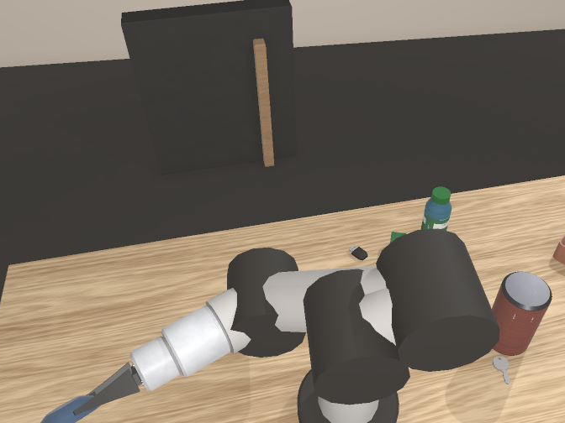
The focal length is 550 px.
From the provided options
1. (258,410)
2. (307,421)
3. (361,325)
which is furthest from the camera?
(258,410)

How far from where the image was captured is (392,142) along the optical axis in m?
2.661

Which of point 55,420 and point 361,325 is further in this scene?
point 55,420

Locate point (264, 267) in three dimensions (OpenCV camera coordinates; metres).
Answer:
(-0.024, 0.075, 0.735)

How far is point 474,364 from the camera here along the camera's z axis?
2.561ft

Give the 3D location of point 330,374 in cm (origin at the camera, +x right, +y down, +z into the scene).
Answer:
(4.9, 16.7, 55.5)

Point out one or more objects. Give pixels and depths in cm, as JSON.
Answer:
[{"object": "bottle", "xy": [437, 210], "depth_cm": 89.4}, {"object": "bowl", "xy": [67, 411], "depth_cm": 64.1}, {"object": "key", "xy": [502, 367], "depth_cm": 77.1}]

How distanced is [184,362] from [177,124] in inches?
71.55

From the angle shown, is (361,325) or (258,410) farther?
(258,410)

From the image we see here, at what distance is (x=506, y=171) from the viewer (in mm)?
2473

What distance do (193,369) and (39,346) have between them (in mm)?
293

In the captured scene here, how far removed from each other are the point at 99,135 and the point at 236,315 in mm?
2324

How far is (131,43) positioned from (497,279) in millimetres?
1693

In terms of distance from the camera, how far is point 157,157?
2.481 m

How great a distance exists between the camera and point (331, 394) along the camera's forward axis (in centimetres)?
58.6

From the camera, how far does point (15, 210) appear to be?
243.1 centimetres

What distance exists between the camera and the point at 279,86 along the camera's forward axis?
233.5cm

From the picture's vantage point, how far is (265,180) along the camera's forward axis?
2498 mm
